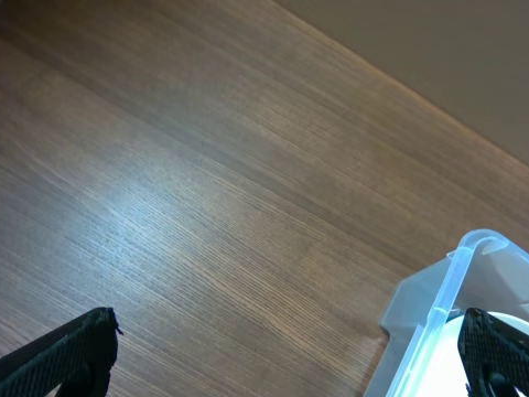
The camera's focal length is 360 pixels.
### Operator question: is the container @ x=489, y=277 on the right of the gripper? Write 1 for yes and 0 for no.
1

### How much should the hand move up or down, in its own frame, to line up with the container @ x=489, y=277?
You'd move 5.4 inches down.

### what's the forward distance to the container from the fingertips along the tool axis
Close to 7.6 inches.

